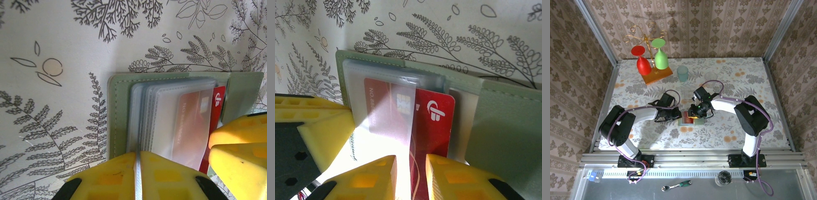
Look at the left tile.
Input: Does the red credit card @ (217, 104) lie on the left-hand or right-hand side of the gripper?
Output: right
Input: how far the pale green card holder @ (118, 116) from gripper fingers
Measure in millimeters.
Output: 29mm
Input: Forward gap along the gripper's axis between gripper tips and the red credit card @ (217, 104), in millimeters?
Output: 38mm
